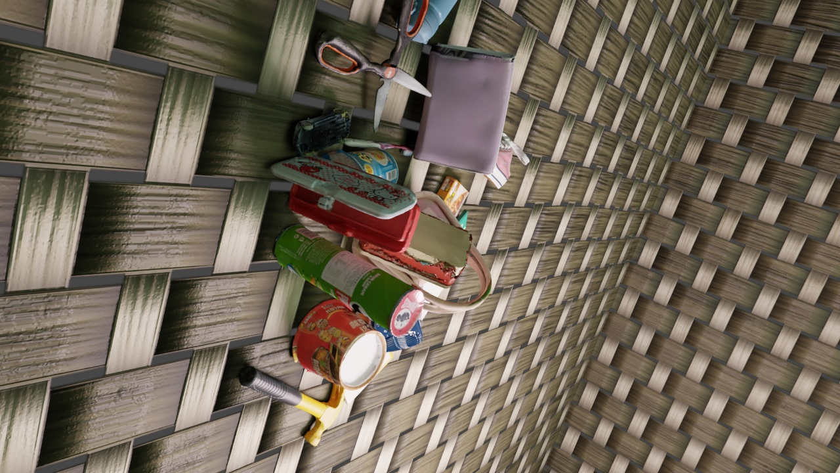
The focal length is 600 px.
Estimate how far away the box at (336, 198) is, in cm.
80.7
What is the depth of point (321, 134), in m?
0.838
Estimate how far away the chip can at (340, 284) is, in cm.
85.7
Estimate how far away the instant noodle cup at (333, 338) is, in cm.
103.0
